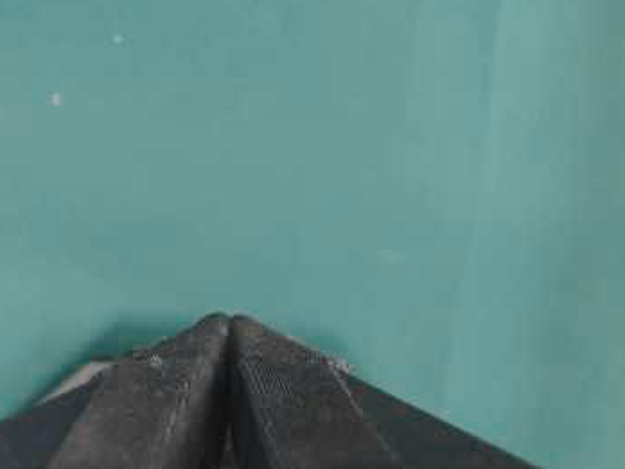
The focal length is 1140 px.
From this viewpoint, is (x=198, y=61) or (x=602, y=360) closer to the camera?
(x=198, y=61)

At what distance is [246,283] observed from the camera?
43.9 cm

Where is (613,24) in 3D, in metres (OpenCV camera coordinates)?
(0.107, -0.075, 0.425)

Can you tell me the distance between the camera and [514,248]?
444 millimetres

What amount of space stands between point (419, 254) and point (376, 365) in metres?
0.05

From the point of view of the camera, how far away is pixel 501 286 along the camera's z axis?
0.45 metres

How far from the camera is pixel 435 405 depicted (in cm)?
45.8

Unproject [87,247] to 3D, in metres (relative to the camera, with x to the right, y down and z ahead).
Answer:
(-0.086, 0.005, 0.430)

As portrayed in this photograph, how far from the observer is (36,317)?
436mm

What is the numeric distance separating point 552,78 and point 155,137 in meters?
0.15

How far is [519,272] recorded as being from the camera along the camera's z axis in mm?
447

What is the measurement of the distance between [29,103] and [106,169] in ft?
0.12

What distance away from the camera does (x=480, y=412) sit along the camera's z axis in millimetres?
461

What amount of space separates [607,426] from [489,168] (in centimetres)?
11.9

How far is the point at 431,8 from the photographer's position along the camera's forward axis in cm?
41.8

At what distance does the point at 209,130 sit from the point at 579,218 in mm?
144

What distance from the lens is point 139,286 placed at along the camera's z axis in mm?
436

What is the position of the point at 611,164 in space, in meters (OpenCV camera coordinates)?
(0.111, -0.026, 0.439)
